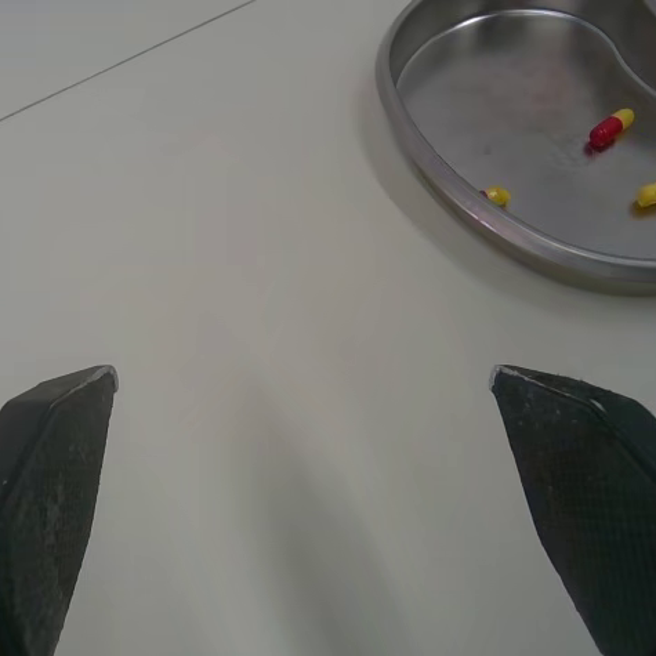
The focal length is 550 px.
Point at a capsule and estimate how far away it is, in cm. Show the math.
Location: (602, 137)
Edge pixels: (592, 146), (630, 110)
Span in the image = √((630 − 592)² + (146 − 110)²) = 52 px
Physical span ≈ 2.1 cm
Depth = focal length × physical span / span in the image = 550 × 2.1 / 52 = 22.2 cm
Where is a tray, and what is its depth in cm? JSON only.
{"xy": [497, 89], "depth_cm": 24.8}
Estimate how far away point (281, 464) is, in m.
0.180
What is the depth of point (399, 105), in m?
0.218
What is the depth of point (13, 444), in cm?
6.6
